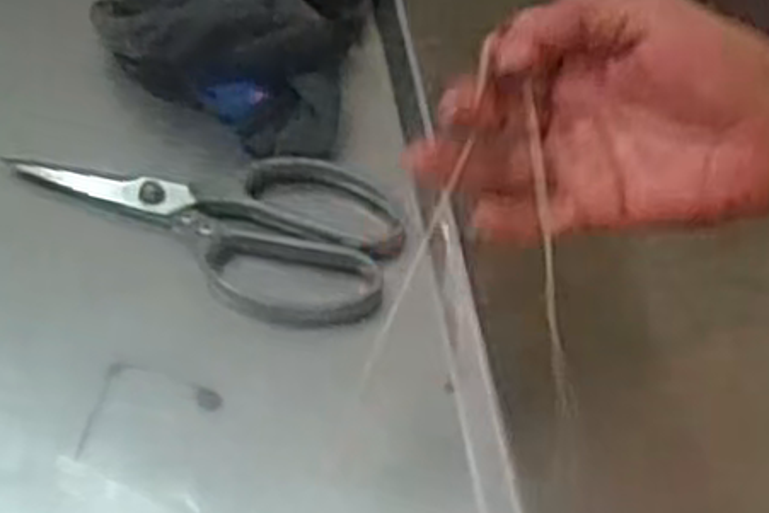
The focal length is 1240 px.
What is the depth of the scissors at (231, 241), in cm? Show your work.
Edges: (19, 180), (366, 180)
Actual span across the view ≈ 16.9 cm
Span in the image = 366 - 19 = 347 px
Depth = focal length * actual span / span in the image = 1240 * 16.9 / 347 = 60.4 cm
